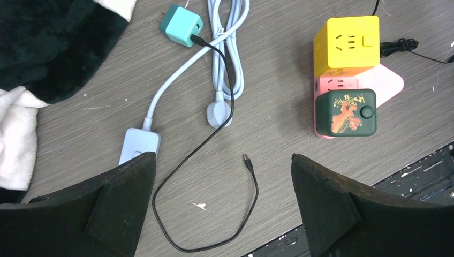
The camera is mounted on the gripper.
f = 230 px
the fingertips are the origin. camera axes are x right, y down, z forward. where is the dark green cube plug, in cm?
[14.3, -4.4, 12.1]
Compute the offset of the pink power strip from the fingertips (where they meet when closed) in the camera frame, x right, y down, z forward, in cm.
[21.7, -8.8, 17.2]
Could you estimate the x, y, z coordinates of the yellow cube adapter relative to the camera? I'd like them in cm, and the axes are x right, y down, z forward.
[14.1, -10.8, 26.8]
